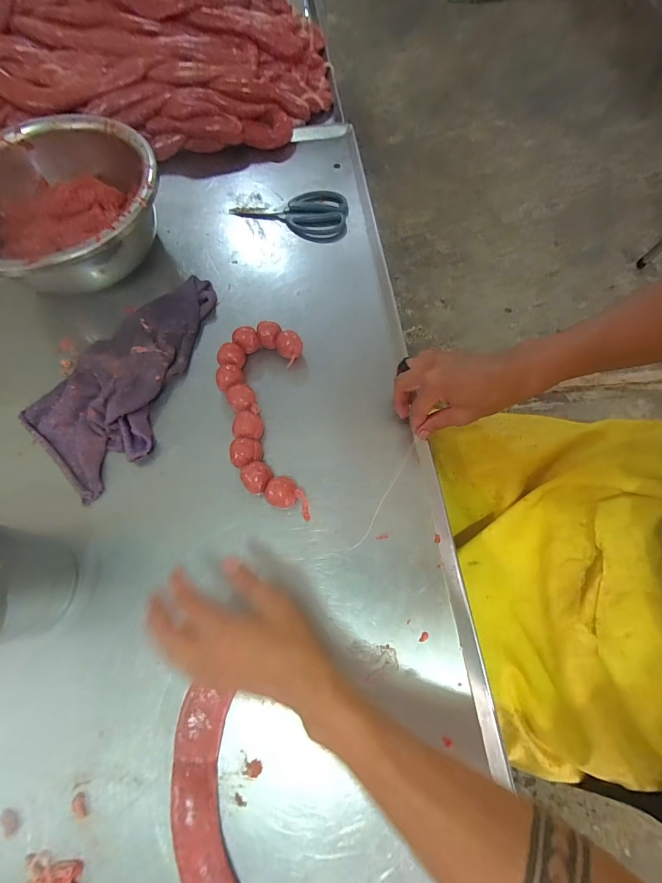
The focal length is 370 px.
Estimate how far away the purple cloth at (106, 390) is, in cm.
49.0
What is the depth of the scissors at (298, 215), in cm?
60.8
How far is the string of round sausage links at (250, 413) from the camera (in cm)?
46.3
